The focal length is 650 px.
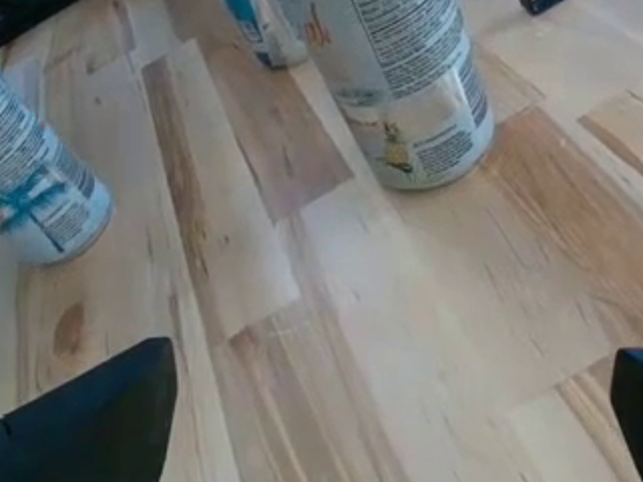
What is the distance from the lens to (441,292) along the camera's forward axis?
0.775 ft

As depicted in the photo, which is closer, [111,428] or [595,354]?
[111,428]

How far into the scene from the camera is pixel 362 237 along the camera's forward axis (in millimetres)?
271

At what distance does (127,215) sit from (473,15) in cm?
21.4

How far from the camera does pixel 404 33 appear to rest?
0.723 ft

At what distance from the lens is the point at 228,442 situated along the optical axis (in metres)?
0.232

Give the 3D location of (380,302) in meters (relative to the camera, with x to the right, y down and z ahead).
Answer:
(0.022, 0.023, 0.245)

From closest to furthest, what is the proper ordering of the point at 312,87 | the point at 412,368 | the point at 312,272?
the point at 412,368, the point at 312,272, the point at 312,87

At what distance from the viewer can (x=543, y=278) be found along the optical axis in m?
0.221

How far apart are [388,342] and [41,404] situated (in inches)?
6.48

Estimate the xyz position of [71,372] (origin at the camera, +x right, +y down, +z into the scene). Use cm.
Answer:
(-11.2, 5.9, 29.4)

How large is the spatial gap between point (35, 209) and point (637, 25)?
11.73 inches

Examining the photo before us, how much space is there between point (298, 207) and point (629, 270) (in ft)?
0.482

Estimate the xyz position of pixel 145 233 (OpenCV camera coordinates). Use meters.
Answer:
(-0.090, -0.003, 0.341)

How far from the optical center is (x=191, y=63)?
448 millimetres

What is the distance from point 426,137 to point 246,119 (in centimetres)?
15.1

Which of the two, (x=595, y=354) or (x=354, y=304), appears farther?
(x=354, y=304)

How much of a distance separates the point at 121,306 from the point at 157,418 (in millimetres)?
227

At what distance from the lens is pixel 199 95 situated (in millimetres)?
414

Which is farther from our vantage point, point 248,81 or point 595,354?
point 248,81

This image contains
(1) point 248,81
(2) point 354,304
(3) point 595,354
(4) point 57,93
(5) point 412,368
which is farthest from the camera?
(4) point 57,93

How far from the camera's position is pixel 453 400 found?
20.6 cm

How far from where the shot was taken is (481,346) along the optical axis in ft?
0.701
